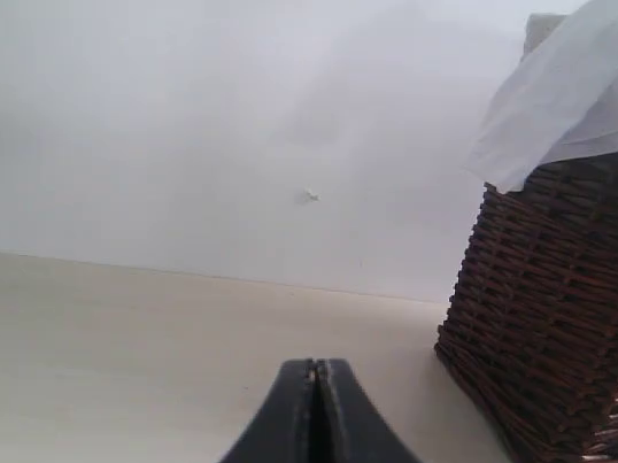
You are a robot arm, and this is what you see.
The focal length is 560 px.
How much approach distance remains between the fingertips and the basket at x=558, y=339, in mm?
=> 307 millimeters
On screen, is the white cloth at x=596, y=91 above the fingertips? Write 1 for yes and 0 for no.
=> 1
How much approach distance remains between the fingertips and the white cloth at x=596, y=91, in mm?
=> 282 millimeters
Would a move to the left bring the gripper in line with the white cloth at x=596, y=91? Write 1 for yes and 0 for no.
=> 0
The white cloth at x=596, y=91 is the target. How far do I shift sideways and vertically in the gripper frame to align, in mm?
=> right 184 millimeters / up 38 millimeters
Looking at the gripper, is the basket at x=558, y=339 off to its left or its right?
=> right
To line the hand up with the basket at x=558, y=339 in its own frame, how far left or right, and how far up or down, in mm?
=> right 200 millimeters / down 159 millimeters
